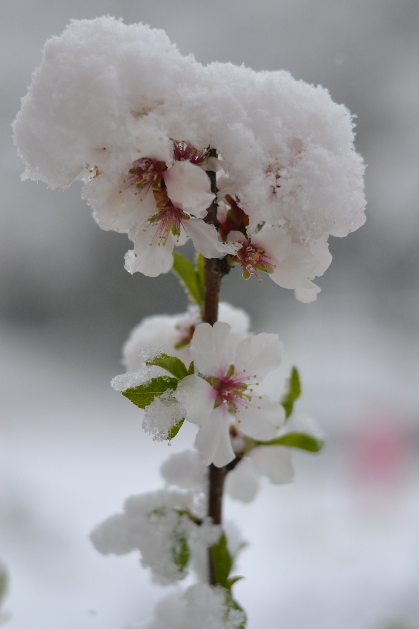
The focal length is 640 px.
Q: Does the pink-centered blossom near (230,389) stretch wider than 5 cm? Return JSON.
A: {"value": false}
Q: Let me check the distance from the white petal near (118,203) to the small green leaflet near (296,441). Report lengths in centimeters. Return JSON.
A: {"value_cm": 9.7}
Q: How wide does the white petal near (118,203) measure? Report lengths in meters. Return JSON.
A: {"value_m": 0.011}
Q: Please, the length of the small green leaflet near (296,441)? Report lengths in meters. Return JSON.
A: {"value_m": 0.020}
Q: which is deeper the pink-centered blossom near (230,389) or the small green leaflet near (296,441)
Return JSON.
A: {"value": "small green leaflet"}
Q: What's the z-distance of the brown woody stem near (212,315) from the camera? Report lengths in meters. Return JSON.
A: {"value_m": 0.175}
